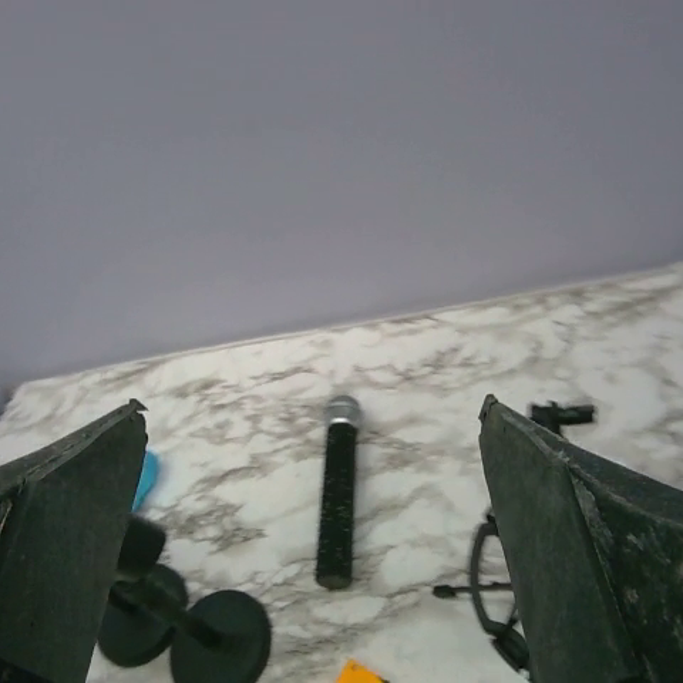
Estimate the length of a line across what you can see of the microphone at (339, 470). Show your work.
Actual span ≈ 22.5 cm
Opposite edges: (333, 590), (344, 396)
Span in the image = √((344 − 333)² + (590 − 396)²) = 194 px
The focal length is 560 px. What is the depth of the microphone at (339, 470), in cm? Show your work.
Depth = focal length × actual span / span in the image = 560 × 22.5 / 194 = 64.9 cm
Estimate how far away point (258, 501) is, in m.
0.683
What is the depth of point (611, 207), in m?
0.692
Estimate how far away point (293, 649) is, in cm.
54.8
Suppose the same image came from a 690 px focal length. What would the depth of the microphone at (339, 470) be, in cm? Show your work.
Depth = focal length × actual span / span in the image = 690 × 22.5 / 194 = 80.0 cm
